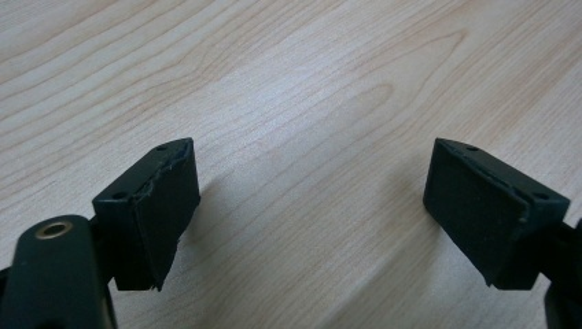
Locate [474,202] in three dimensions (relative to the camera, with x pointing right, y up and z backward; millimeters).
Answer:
(44, -9, -71)

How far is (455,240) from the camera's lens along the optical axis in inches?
3.08

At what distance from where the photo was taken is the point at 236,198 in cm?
10.3

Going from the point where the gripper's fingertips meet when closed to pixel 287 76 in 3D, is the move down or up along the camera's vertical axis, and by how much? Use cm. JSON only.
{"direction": "up", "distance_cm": 3.9}

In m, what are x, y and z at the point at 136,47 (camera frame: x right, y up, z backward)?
(-0.068, 0.052, -0.130)

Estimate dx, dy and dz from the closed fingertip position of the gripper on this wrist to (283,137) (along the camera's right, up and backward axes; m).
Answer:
(-0.013, 0.012, -0.001)

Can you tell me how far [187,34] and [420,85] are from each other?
10.4 cm

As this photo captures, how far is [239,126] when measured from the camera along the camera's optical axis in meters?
0.114

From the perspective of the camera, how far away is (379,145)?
0.111m

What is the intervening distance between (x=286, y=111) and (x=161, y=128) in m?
0.048

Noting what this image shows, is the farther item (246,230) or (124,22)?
(124,22)

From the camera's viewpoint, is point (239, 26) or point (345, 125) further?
point (239, 26)

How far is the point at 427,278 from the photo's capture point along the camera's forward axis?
0.092m

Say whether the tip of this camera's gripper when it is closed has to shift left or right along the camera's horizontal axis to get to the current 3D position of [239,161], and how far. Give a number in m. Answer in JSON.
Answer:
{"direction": "left", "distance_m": 0.029}

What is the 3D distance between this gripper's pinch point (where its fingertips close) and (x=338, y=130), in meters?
0.017

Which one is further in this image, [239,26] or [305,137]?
[239,26]

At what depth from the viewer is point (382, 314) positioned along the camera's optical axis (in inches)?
3.47

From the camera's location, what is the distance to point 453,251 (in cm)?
9.6

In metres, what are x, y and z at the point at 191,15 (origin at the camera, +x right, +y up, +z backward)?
(-0.047, 0.070, -0.139)

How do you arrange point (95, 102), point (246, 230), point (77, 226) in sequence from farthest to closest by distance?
1. point (95, 102)
2. point (246, 230)
3. point (77, 226)

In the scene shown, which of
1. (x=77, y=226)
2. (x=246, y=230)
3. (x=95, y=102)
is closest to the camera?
(x=77, y=226)

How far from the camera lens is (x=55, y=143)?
0.111 metres

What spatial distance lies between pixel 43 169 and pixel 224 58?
8.0 cm

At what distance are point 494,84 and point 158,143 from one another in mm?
138

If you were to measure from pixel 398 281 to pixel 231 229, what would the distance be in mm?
55

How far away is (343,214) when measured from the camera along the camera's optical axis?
0.330ft
